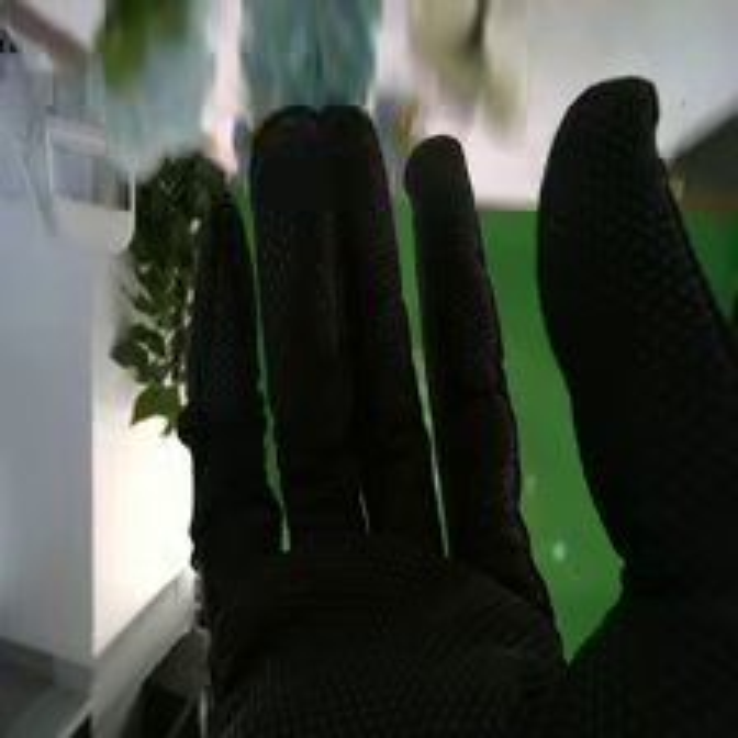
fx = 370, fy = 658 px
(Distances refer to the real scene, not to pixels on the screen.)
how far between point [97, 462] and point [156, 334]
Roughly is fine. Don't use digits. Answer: two feet
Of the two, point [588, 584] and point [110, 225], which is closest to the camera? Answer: point [588, 584]
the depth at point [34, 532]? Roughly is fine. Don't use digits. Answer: eight feet
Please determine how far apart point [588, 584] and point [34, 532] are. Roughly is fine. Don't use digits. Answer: eleven feet
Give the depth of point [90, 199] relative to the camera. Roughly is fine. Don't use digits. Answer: eight feet
